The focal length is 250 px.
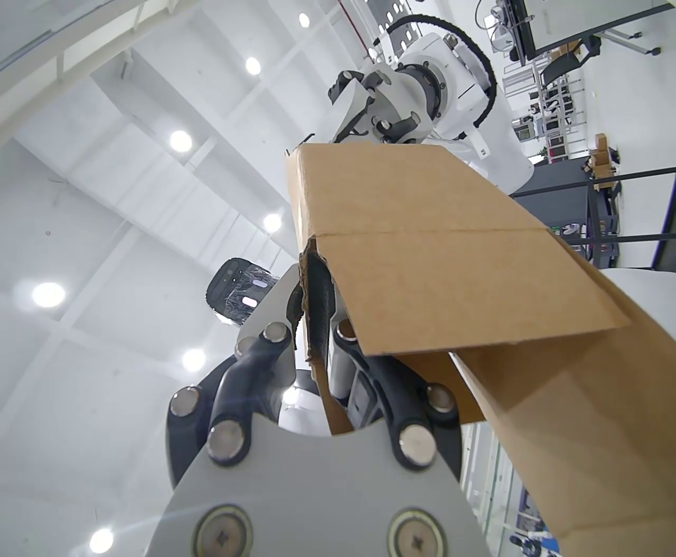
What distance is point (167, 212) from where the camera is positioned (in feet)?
9.49

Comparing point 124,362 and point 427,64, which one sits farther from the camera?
point 124,362

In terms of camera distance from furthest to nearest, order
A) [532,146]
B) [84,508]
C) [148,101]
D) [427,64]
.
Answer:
[532,146] > [148,101] > [84,508] > [427,64]

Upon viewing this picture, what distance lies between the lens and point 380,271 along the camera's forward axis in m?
0.08

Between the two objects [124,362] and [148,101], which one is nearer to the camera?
[124,362]

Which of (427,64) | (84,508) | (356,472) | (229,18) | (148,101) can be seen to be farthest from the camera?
(229,18)

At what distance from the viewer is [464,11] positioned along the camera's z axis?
12.218ft

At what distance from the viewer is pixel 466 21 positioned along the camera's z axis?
3.87 m

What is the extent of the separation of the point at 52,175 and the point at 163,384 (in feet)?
8.30

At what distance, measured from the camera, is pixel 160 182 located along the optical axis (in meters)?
2.88

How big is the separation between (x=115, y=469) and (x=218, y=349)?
156.8 centimetres

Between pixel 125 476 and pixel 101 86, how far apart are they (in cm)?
452.9

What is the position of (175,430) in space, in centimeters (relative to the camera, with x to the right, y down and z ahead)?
(-3.8, 4.0, 6.2)

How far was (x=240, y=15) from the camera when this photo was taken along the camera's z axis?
372.7 cm

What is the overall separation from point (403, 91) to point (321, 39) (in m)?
6.13

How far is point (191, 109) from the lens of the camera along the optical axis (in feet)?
10.68

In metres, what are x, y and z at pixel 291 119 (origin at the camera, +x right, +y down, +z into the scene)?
(-0.594, -2.509, 4.134)

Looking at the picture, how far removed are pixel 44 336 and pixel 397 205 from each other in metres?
3.52

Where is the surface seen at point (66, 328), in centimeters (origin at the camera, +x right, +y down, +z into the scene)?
(-255.4, 56.0, 237.7)

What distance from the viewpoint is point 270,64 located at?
4.02 m

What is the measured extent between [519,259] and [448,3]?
19.889 feet

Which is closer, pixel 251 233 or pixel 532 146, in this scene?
pixel 251 233

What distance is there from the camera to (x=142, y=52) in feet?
9.59
